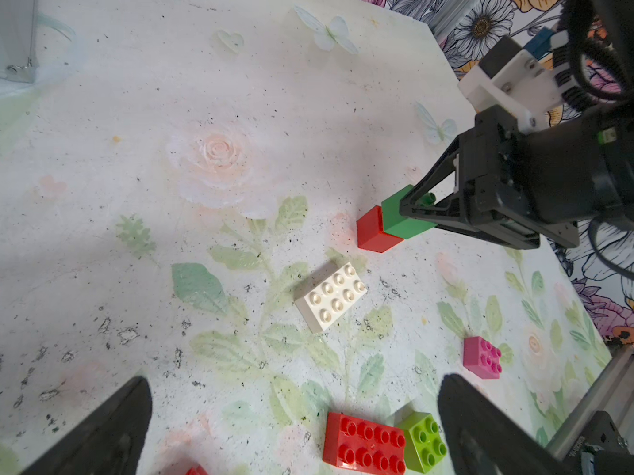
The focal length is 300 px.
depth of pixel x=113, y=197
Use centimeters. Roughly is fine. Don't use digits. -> Twenty-two centimetres.
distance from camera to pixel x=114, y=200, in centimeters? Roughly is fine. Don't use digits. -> Twenty-two centimetres.
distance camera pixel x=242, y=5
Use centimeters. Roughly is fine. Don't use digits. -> Thirty-nine centimetres.
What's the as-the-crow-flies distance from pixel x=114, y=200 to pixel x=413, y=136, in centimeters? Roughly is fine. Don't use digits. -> Forty-two centimetres.
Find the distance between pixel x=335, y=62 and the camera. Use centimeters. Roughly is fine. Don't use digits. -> Forty-four centimetres.
